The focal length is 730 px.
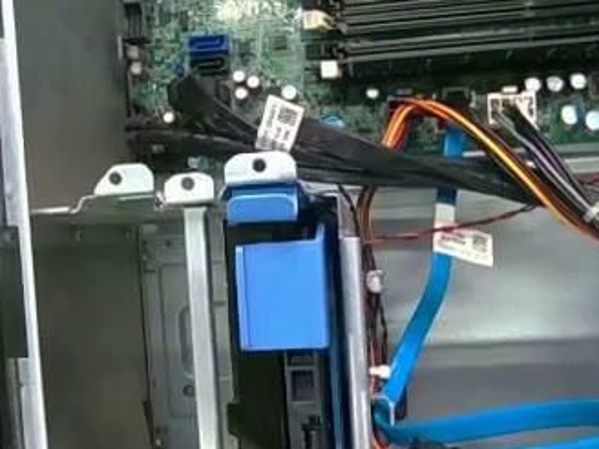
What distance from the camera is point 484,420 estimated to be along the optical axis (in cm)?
21.4

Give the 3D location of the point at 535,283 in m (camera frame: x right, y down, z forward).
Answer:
(0.106, 0.027, 0.325)

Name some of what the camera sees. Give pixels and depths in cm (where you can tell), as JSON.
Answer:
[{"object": "disk", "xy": [285, 274], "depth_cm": 17.6}, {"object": "blue data cable", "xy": [525, 448]}]

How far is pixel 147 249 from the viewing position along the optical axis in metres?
0.337

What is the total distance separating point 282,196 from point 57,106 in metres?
0.106

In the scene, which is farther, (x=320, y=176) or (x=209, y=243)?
(x=320, y=176)

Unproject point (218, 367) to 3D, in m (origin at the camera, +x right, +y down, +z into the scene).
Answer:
(-0.021, 0.037, 0.185)

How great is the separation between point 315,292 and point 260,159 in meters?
0.035

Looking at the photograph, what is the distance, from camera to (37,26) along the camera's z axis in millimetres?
227

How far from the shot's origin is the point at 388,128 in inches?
11.02

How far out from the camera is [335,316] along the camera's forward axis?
185 millimetres

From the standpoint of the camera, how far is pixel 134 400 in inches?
12.06

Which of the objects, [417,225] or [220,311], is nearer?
[220,311]

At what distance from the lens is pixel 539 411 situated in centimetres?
20.7

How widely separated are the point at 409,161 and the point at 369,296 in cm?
5.0

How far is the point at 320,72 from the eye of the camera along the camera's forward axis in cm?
29.9

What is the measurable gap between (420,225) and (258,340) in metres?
0.169

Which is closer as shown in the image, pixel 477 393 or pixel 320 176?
pixel 320 176
